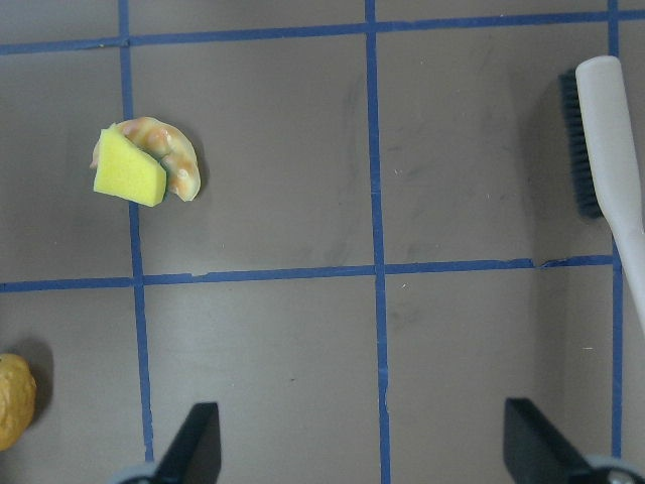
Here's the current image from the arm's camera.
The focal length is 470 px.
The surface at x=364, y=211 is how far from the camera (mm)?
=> Estimated at 465 mm.
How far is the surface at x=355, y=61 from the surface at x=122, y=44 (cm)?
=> Close to 22.9 cm.
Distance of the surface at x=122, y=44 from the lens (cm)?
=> 45.8 cm.
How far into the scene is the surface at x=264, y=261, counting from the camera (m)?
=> 0.470 m or so.
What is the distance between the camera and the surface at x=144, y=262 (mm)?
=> The depth is 473 mm.
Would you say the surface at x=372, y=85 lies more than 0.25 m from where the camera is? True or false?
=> true
